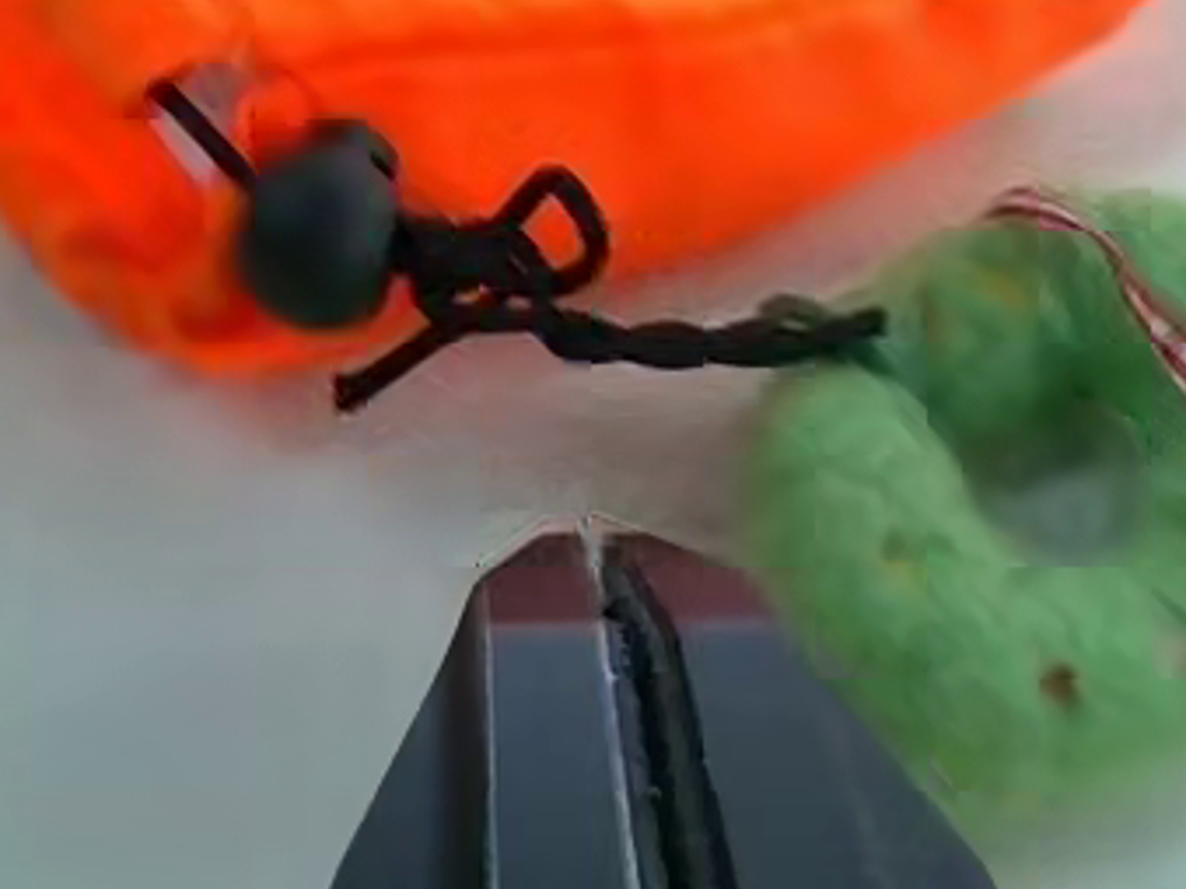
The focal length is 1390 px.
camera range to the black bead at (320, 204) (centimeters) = 12
